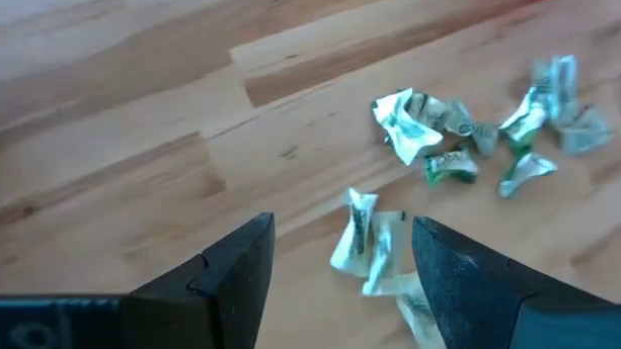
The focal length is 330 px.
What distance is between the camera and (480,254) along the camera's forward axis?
76 mm

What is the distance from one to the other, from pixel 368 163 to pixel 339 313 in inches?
4.36

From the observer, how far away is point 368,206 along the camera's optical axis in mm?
233

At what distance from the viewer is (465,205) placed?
262 millimetres

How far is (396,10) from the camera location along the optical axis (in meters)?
0.256

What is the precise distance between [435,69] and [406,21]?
0.044 m

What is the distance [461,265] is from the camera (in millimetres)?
76

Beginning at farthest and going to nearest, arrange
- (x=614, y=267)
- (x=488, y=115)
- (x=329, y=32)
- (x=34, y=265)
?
(x=614, y=267), (x=488, y=115), (x=329, y=32), (x=34, y=265)

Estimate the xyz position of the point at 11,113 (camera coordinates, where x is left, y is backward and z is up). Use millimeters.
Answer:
(176, -195, 36)

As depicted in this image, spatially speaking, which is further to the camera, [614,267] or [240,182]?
[614,267]

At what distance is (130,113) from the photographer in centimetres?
21.0

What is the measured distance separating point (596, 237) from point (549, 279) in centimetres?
31.7

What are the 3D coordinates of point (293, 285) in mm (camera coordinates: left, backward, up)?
(12, -228, -77)

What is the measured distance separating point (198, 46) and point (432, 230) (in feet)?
0.647

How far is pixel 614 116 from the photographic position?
12.04 inches

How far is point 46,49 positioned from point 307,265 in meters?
0.213

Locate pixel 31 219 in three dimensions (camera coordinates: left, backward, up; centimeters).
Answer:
(16.4, -19.5, -2.6)

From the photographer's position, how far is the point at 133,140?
20.9 cm

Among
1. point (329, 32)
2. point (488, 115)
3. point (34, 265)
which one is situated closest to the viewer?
point (34, 265)

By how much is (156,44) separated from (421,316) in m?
0.267

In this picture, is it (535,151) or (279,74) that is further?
(535,151)

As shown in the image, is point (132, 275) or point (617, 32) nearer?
point (132, 275)

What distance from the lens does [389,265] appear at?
0.788ft
